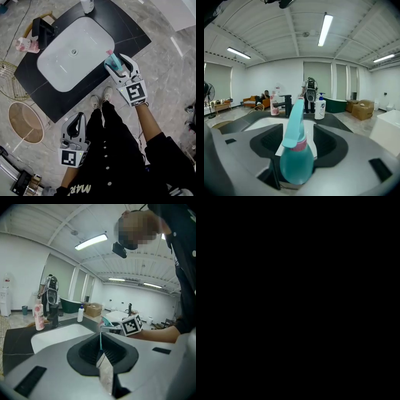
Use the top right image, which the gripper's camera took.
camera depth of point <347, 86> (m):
2.78
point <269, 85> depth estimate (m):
2.91
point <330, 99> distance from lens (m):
2.33
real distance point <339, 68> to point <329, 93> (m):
1.53
